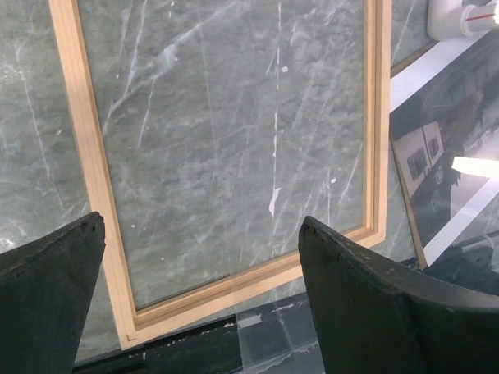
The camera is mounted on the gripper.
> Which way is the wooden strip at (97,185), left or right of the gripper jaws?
left
